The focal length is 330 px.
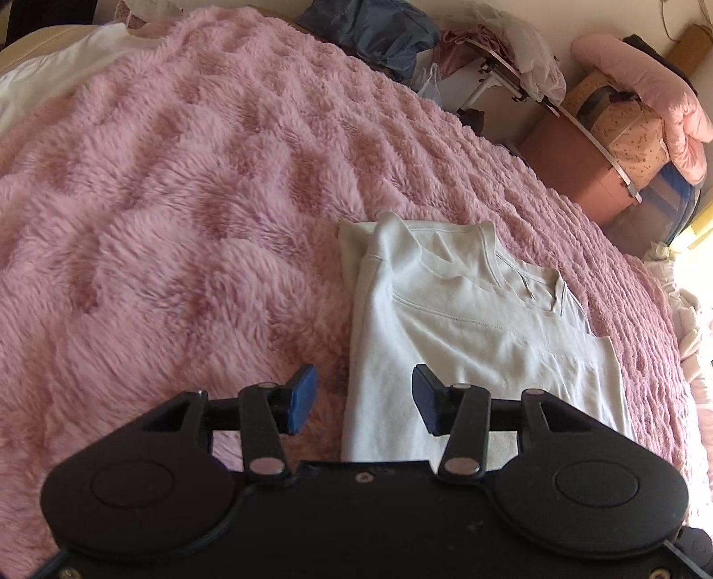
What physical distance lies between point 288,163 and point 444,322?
0.623 ft

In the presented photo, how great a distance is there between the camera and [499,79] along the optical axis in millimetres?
1142

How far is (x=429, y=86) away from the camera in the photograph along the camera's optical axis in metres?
1.229

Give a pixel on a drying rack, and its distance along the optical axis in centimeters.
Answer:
(511,75), 105.8 centimeters

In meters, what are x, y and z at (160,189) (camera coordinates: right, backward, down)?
(-0.136, -0.183, -0.068)

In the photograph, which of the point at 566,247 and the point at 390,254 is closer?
the point at 390,254

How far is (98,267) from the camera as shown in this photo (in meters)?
0.138

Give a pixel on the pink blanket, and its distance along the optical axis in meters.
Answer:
(178,222), 0.181 meters

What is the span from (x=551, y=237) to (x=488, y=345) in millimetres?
406

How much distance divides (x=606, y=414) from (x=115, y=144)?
612 mm

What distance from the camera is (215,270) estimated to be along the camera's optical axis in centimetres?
18.1

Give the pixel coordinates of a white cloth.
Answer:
(53, 79)

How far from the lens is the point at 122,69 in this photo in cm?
20.5

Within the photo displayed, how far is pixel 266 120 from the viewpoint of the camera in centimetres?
27.7

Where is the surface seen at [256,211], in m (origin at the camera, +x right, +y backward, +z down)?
(-0.075, -0.218, -0.056)

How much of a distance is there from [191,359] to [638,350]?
84.8 centimetres

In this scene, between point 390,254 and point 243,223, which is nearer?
point 243,223

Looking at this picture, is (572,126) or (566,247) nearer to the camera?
(566,247)

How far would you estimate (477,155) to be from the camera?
60.8 centimetres

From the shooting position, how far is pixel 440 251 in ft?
1.061
